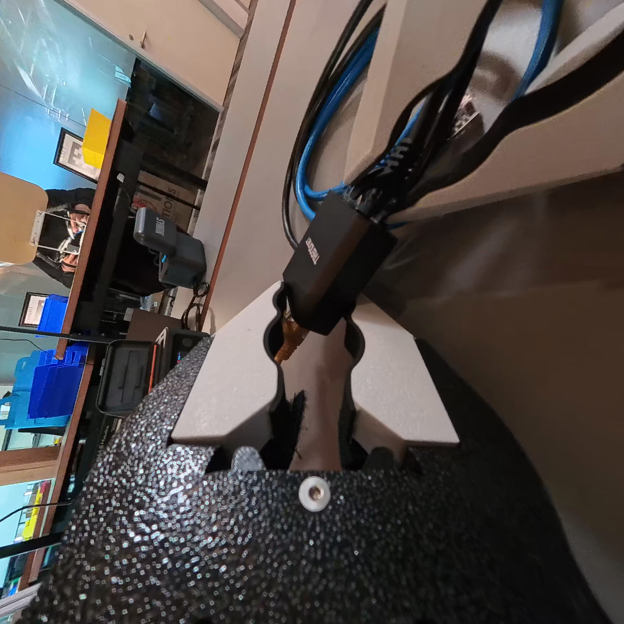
How far away does the grey power pack seen at column 158, row 229 sit from the point where this was shot? Give it in centimetres. Just the number.
Answer: 32.9
So is the spot at pixel column 254, row 207 further from the camera than 10 cm, would you say? (Y/N)
Answer: Y
Who is nearer to the camera, the spot at pixel column 12, row 478 or the black switch seen at column 315, row 251?
Answer: black switch seen at column 315, row 251
Depth of the framed sign seen at column 72, row 158 from the viewer? Give it in centimetres. Just the number.
Answer: 177.9
distance camera the spot at pixel column 168, row 203
Give it in centimetres. Just the number.
Answer: 334.7
I'd like the distance from the camera to the spot at pixel column 469, row 436. Give it in centimetres. Just the number.
Answer: 6.4
Of the spot at pixel column 333, row 153 and the spot at pixel column 201, row 120, which is a longer way from the camera?
Answer: spot at pixel column 201, row 120
How far from the camera would you say the spot at pixel column 14, row 267 is? Give it in centimetres. Just the number.
Answer: 257.7
